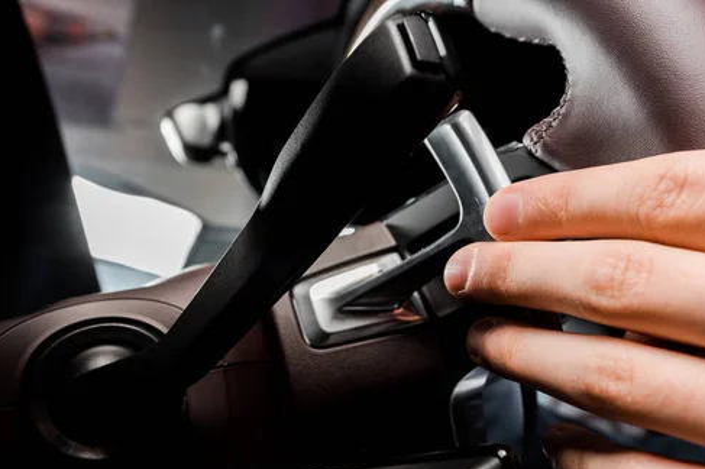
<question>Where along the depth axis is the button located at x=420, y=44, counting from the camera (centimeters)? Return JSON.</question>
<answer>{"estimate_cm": 22.1}</answer>
